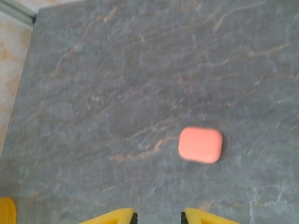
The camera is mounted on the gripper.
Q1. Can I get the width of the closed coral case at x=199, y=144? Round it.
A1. 2 inches

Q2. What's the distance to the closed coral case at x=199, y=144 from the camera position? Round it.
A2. 14 inches

